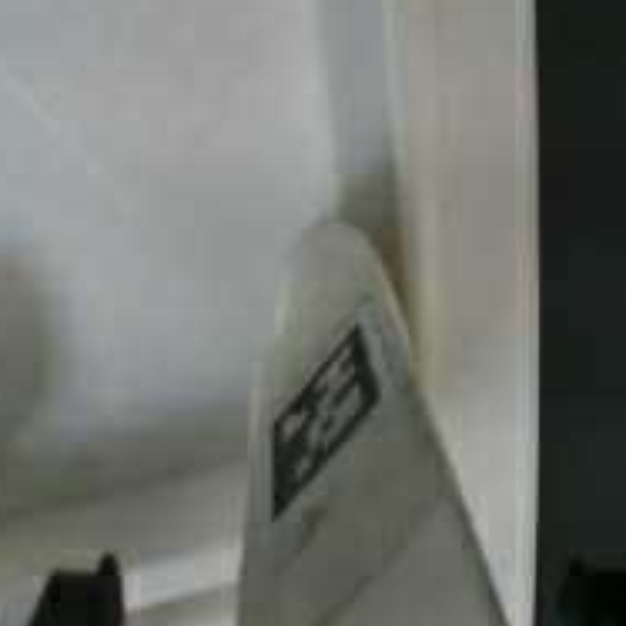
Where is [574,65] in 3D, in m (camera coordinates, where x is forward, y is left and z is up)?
(0.141, -0.068, 0.037)

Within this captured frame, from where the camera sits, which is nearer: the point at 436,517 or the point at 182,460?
the point at 436,517

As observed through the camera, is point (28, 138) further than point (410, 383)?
Yes

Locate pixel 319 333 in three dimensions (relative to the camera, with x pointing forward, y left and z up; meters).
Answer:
(0.112, -0.001, -0.002)

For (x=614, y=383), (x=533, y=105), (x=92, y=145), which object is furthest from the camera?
(x=614, y=383)

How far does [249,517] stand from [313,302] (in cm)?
4.1

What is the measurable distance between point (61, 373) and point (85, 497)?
22 millimetres

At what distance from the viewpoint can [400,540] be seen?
6.2 centimetres

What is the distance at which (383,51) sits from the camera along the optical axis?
13.6cm

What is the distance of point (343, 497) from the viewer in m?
0.075

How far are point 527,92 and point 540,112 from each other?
0.105 feet

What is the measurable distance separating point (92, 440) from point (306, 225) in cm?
7.0

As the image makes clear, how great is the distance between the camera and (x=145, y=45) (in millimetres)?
132

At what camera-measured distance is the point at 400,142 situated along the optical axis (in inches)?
5.33

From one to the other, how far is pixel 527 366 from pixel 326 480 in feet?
0.224

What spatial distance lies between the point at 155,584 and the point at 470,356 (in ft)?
0.272

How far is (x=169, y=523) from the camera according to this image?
13.8 centimetres

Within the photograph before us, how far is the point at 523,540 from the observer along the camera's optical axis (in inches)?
5.38

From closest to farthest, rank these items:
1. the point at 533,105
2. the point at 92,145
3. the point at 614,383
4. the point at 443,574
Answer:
the point at 443,574, the point at 533,105, the point at 92,145, the point at 614,383

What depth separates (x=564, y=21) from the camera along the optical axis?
13.9 centimetres

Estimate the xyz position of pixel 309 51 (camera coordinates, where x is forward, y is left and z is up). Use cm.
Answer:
(13.5, 0.1, 3.7)

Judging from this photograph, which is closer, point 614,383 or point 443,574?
point 443,574

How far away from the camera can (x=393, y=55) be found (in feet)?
0.437
